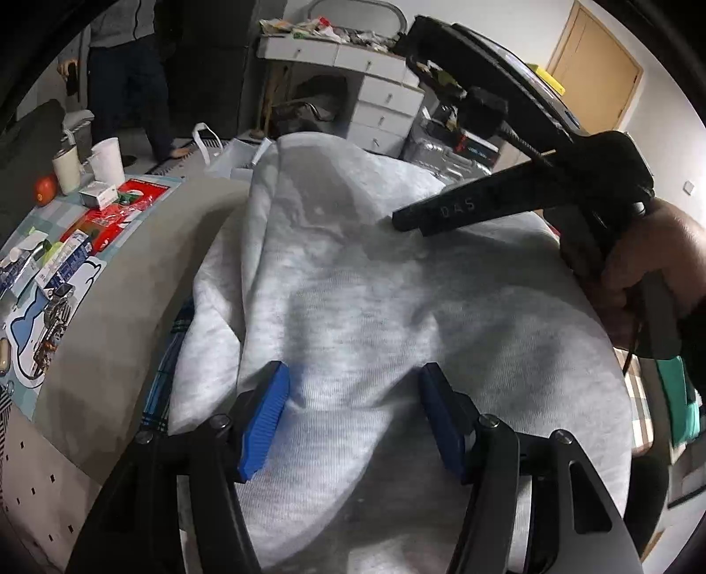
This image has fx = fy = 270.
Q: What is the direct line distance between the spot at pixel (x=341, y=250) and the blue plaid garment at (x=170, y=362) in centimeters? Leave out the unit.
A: 12.8
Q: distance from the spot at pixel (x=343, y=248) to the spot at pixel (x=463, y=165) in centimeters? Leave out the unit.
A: 132.7
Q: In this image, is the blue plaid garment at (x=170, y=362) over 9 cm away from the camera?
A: yes
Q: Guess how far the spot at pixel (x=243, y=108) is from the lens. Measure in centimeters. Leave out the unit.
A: 118.4
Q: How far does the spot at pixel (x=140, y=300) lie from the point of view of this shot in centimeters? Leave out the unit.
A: 15.6
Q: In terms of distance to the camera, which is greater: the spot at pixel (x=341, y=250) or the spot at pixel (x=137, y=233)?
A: spot at pixel (x=137, y=233)
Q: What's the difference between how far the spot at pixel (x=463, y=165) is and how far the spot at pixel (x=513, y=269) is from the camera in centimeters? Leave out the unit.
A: 103.6
